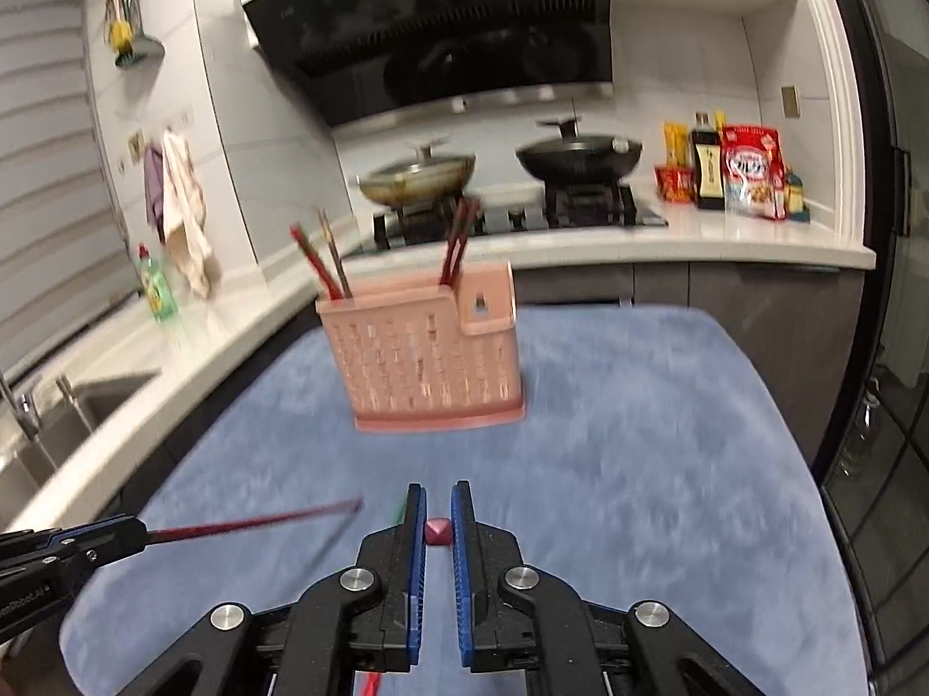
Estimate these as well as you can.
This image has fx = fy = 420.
[request] Where should a text box go to avoid covering the red chopstick near x=296, y=231, right or left?
[reply] right
[request] With pixel x increasing to the right, is the image centre's x minus the red chopstick near x=296, y=231's x-coordinate negative or positive?
[reply] positive
